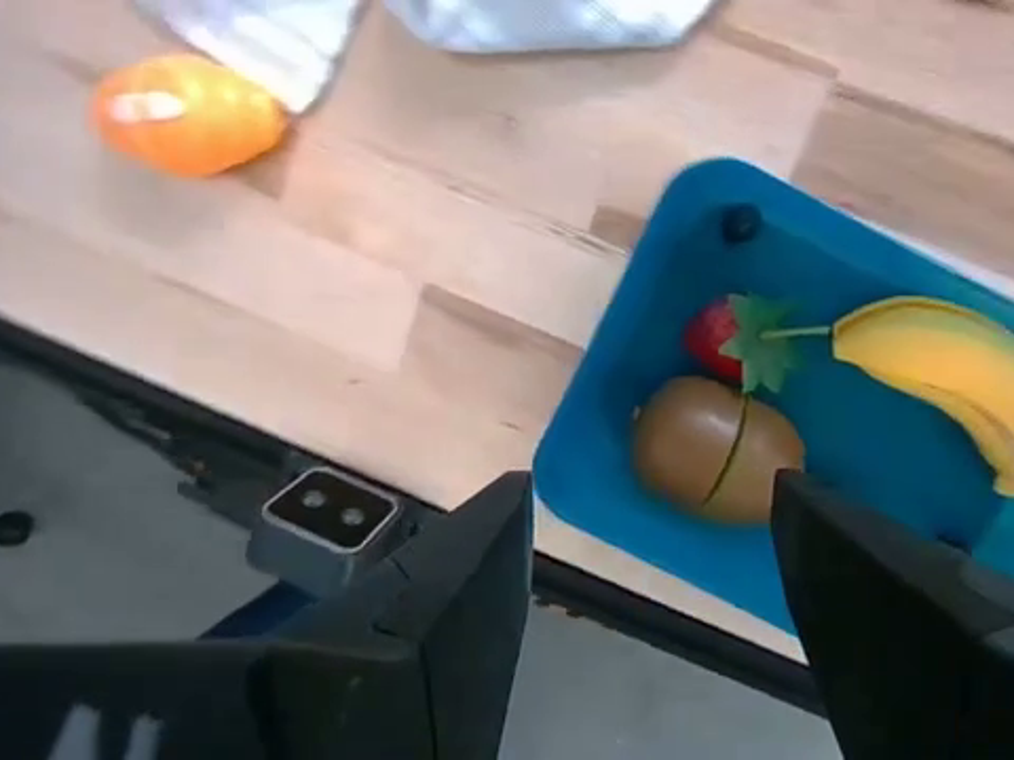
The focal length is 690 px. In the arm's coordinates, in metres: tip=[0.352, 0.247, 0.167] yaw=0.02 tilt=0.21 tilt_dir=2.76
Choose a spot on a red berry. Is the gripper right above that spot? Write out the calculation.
Red berry: pixel (717, 336)
Spot straight below the gripper: (707, 321)
Gap right in the picture ≈ 0.003 m
Gap up in the picture ≈ -0.005 m
Picture right, in the arm's axes = (cos(yaw), sin(yaw)) = (cos(0.02), sin(0.02)) = (1.000, 0.020)
Picture up, in the arm's axes = (-sin(yaw), cos(yaw)) = (-0.020, 1.000)
Move = gap right × picture right + gap up × picture up = 0.003 × (1.000, 0.020) + (-0.005) × (-0.020, 1.000) = (0.003, -0.005) m
Target = tip + move = (0.352, 0.247) + (0.003, -0.005) = (0.355, 0.242) m
Distance to move = √(0.003² + (-0.005)²) = 0.006 m
Lined up (within 0.02 m)? 0.006 < 0.02, so yes
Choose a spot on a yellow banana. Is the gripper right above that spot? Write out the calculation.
Yellow banana: pixel (958, 378)
Spot straight below the gripper: (707, 321)
Gap right in the picture ≈ 0.085 m
Gap up in the picture ≈ -0.016 m
Picture right, in the arm's axes = (cos(yaw), sin(yaw)) = (cos(0.02), sin(0.02)) = (1.000, 0.020)
Picture up, in the arm's axes = (-sin(yaw), cos(yaw)) = (-0.020, 1.000)
Move = gap right × picture right + gap up × picture up = 0.085 × (1.000, 0.020) + (-0.016) × (-0.020, 1.000) = (0.085, -0.014) m
Target = tip + move = (0.352, 0.247) + (0.085, -0.014) = (0.437, 0.233) m
Distance to move = √(0.085² + (-0.014)²) = 0.086 m
Lined up (within 0.02 m)? 0.086 ≥ 0.02, so no
